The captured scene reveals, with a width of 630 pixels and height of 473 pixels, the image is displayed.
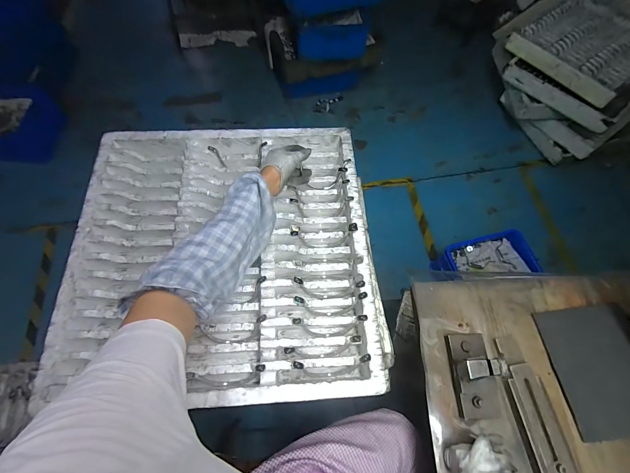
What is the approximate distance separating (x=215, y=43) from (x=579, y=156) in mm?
2421

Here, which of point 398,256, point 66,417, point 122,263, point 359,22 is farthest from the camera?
point 359,22

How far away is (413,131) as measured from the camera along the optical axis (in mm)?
1805

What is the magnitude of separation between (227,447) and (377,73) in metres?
2.306

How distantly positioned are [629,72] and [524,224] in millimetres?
830

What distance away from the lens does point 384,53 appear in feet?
6.887

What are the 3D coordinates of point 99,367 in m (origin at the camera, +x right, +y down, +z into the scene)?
(-0.174, 0.106, 0.238)

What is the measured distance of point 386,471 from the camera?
54.6 cm

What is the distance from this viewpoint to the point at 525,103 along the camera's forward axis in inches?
62.54

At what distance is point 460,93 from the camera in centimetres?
200.3

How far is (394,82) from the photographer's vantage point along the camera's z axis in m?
2.072

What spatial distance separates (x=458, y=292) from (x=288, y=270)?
0.336m

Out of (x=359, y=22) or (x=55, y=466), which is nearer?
(x=55, y=466)

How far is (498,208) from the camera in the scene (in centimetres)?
155.0

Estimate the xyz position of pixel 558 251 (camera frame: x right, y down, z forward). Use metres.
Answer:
(1.161, 0.072, 1.415)

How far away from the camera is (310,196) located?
2.168 feet

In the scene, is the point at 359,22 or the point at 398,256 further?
the point at 359,22

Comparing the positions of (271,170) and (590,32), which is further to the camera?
(590,32)

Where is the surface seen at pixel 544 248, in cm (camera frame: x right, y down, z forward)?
(107.3, 5.6, 138.6)

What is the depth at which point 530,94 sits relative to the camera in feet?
5.071

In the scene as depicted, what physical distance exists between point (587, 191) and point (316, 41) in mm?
1829

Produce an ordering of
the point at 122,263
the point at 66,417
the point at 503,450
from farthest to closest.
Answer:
the point at 122,263 → the point at 503,450 → the point at 66,417

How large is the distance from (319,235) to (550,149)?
1.802 metres
